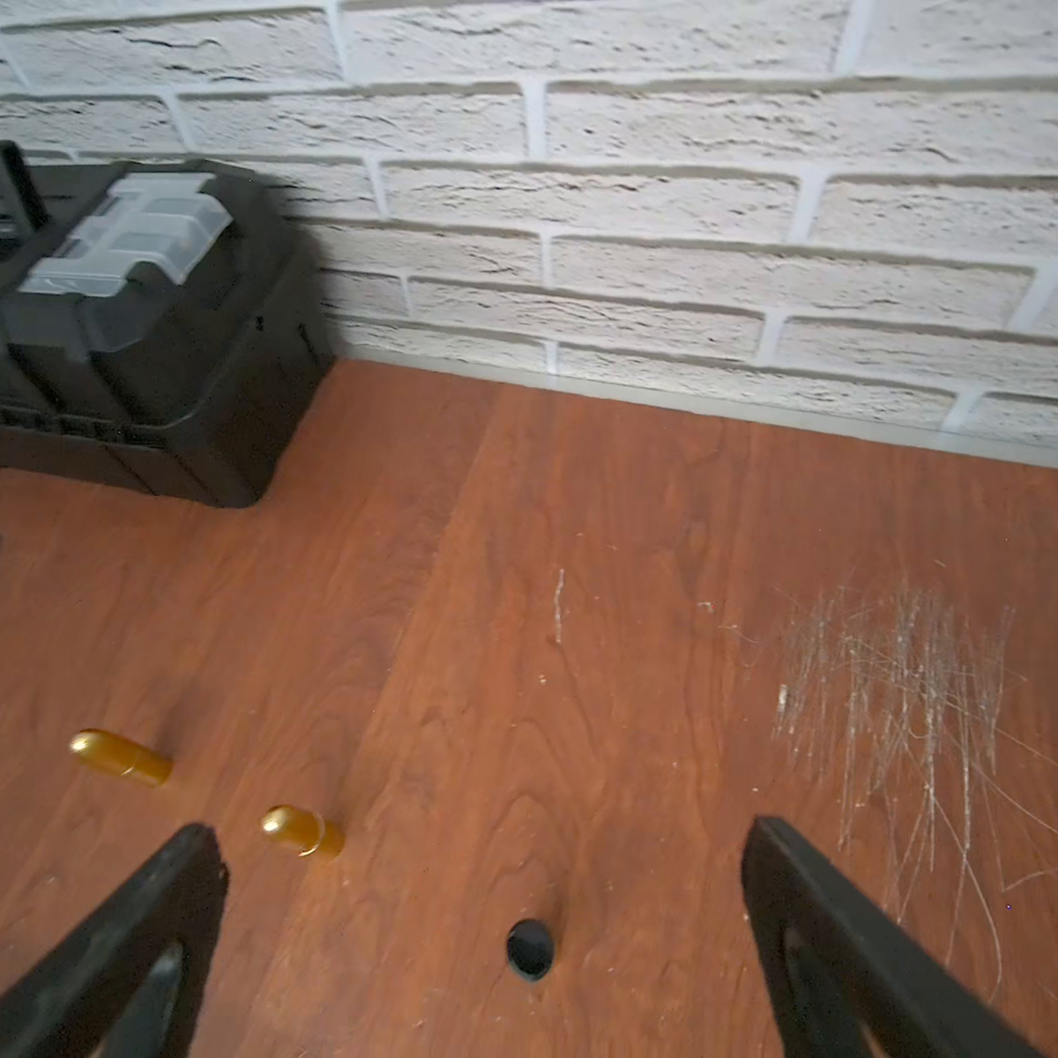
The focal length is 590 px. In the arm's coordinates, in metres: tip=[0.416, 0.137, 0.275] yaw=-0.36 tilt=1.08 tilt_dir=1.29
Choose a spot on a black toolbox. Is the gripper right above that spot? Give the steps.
Black toolbox: at (91, 328)
Going straight down, the gripper lands at: (563, 934)
Gap right in the picture ≈ -0.264 m
Gap up in the picture ≈ 0.282 m
Picture right, in the arm's axes = (cos(yaw), sin(yaw)) = (cos(-0.36), sin(-0.36)) = (0.936, -0.352)
Picture up, in the arm's axes = (-sin(yaw), cos(yaw)) = (0.352, 0.936)
Move = gap right * picture right + gap up * picture up = -0.264 * (0.936, -0.352) + 0.282 * (0.352, 0.936) = (-0.148, 0.357) m
Goal = tip + move = (0.416, 0.137) + (-0.148, 0.357) = (0.268, 0.494) m
Length of the move = sqrt((-0.148)^2 + 0.357^2) = 0.386 m
Lined up (within 0.02 m)? 0.386 >= 0.02, so no
